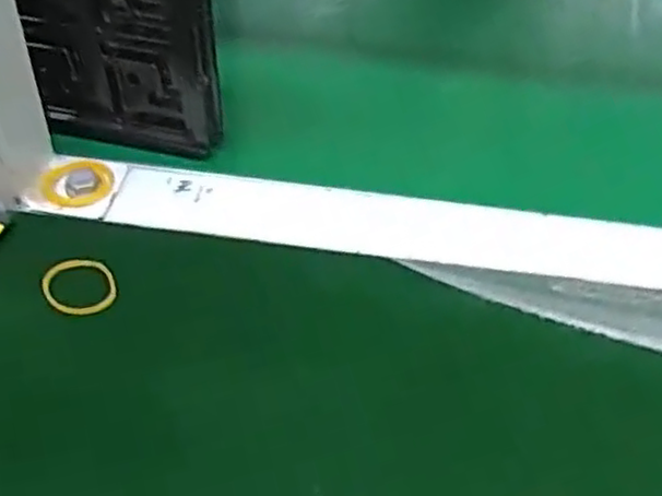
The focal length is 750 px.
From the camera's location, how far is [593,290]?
34.8cm

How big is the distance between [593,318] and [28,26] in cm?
29.6

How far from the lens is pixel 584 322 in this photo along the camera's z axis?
335 mm

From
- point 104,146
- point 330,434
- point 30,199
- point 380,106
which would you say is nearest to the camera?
point 330,434

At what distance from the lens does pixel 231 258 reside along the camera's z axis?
35.1cm

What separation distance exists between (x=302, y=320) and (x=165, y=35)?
0.147 metres

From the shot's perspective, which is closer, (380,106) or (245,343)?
(245,343)

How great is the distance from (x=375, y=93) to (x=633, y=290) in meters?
0.220

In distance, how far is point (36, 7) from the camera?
1.130 feet

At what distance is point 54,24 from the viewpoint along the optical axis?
354 millimetres

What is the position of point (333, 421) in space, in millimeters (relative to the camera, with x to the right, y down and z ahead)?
(1, 67, 296)

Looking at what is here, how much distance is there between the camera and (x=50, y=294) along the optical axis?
0.329 metres

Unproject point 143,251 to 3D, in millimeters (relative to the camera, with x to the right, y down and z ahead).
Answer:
(-87, 2, 351)

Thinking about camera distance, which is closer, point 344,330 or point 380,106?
point 344,330

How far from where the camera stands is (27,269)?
0.336 metres

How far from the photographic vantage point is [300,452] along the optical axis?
28.6 cm

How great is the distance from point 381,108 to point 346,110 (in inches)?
1.06

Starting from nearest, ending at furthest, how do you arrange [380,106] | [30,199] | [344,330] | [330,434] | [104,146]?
[330,434], [344,330], [30,199], [104,146], [380,106]

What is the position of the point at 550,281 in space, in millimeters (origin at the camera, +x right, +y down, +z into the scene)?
(103, 16, 351)

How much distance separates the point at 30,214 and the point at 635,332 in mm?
285

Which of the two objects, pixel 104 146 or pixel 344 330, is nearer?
pixel 344 330

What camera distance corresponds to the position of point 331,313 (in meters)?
0.333

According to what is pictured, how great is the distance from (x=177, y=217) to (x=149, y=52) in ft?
0.263
